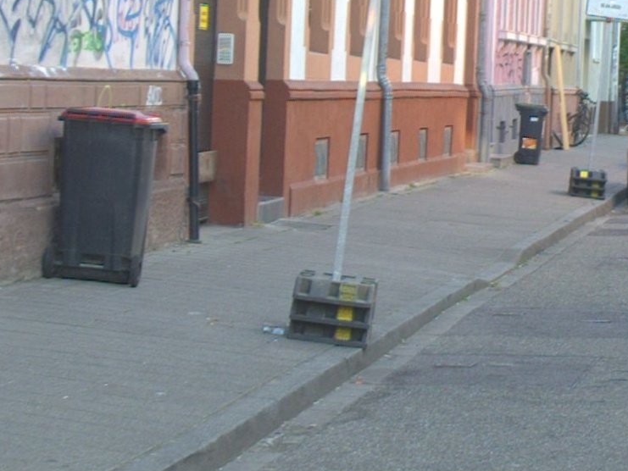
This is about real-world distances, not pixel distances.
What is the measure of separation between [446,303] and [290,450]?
6.27m

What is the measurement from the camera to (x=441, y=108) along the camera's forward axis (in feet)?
114

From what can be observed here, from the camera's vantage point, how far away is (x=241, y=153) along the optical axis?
79.1 feet

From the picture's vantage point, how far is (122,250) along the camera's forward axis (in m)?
17.4

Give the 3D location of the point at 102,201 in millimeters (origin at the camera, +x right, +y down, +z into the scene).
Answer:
(-1261, -203, 17363)

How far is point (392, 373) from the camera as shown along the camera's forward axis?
48.9 feet

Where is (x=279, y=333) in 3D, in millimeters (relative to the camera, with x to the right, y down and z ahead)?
(-183, 510, 15209)

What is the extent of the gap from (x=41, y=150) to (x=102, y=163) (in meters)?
0.50

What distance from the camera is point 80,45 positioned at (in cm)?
1797

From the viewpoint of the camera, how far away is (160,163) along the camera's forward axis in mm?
17404

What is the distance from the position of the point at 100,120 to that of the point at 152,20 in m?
2.65

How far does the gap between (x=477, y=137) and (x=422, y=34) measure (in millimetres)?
5306

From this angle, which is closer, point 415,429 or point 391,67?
point 415,429

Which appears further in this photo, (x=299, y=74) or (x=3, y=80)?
(x=299, y=74)

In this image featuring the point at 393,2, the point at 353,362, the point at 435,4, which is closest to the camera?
the point at 353,362

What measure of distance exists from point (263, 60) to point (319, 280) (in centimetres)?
571

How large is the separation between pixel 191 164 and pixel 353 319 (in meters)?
5.79

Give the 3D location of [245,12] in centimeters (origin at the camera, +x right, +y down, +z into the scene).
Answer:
(-57, -184, 2407)

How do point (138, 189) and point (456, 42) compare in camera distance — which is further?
point (456, 42)

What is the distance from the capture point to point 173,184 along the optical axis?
66.6ft

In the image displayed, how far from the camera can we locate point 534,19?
45.8m

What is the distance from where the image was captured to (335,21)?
28.4m

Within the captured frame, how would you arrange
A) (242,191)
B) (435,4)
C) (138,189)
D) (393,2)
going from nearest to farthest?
(138,189) → (242,191) → (393,2) → (435,4)
